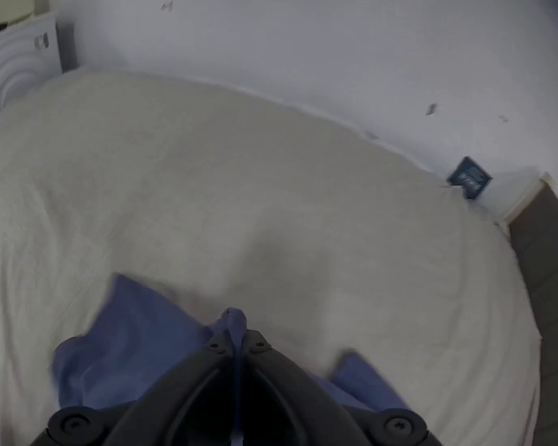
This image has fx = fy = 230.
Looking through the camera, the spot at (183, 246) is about 289 millimetres away.
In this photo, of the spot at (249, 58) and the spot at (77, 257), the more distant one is the spot at (249, 58).
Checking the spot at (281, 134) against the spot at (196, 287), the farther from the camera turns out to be the spot at (281, 134).
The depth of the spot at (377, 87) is 632 millimetres.
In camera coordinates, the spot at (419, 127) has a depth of 675 millimetres.
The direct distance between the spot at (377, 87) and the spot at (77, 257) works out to 870 millimetres.
